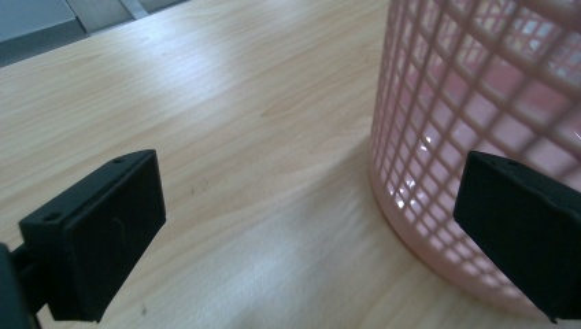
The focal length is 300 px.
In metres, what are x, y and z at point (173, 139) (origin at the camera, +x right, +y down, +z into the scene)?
(-0.093, -0.020, 0.238)

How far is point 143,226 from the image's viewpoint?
0.248ft

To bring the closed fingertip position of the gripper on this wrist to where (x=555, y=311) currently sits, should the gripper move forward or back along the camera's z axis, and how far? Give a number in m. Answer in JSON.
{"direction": "back", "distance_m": 0.051}

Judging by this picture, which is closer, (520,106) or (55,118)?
(520,106)

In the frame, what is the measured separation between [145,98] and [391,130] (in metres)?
0.215

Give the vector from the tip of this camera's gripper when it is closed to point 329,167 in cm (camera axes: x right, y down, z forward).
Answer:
(2.0, -0.4, 11.1)

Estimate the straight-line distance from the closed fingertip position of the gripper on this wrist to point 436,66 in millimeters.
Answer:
64

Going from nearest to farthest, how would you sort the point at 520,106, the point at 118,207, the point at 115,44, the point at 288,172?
the point at 118,207, the point at 520,106, the point at 288,172, the point at 115,44

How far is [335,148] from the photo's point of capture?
23.3cm

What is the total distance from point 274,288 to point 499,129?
0.457 ft

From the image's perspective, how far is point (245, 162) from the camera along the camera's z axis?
0.226 meters

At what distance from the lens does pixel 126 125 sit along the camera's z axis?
24.5 cm

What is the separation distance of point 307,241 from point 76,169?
0.593 feet

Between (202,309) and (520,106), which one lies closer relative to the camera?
(520,106)

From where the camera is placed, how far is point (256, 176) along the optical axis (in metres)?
0.219

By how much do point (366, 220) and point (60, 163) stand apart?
0.757ft

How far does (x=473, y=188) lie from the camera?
81 millimetres

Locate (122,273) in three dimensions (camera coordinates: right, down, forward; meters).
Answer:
(-0.038, 0.025, 0.068)

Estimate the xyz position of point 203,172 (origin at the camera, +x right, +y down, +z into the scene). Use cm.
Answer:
(-6.4, 0.6, 22.1)

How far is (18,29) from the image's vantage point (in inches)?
47.99

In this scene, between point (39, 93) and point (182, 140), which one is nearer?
point (182, 140)

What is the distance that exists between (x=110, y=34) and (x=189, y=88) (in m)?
0.132

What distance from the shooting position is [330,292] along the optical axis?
6.86 inches

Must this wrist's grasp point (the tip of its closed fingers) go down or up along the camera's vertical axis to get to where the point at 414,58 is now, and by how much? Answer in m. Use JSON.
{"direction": "up", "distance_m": 0.050}

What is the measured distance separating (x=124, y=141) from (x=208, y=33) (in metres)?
0.155

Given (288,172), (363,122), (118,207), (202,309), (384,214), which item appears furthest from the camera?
(363,122)

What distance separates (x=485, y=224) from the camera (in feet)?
0.253
